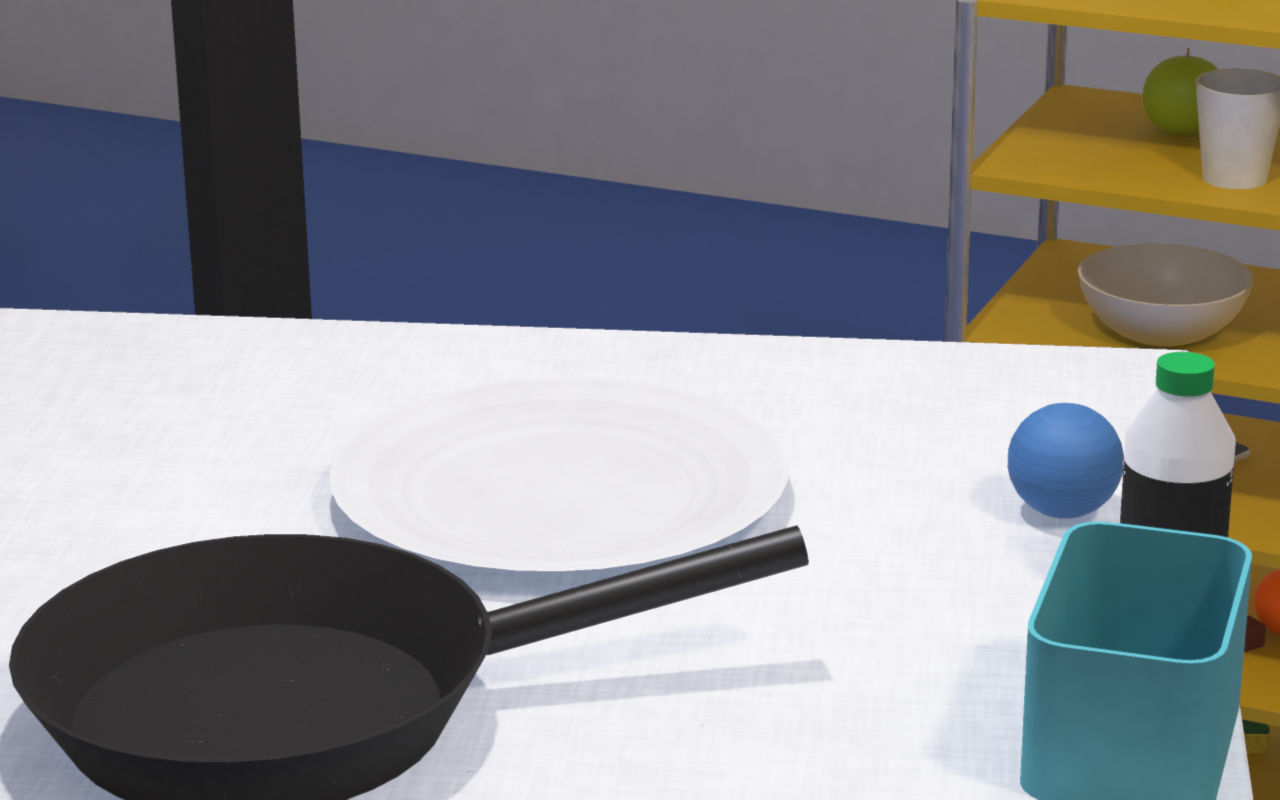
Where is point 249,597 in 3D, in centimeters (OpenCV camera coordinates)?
(-21.0, 10.6, 155.2)

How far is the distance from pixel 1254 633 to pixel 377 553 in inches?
64.88

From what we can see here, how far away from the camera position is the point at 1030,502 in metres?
1.654

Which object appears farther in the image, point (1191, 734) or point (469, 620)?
point (469, 620)

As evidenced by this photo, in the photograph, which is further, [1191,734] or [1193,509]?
[1193,509]

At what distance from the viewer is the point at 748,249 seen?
15.187 ft

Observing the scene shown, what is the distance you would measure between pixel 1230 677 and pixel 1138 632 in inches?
4.12

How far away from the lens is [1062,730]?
136.7 centimetres

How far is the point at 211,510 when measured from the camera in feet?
5.548

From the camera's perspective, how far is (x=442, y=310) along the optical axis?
4.401 metres

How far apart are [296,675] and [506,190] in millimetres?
3439

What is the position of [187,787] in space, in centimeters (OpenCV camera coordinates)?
(-21.3, 18.2, 136.0)

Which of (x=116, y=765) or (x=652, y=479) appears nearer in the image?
(x=116, y=765)

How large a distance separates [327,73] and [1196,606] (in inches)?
148.89

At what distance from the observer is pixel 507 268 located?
179.61 inches

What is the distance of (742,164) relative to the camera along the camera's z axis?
4823 millimetres

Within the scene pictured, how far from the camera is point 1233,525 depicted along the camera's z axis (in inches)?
113.13
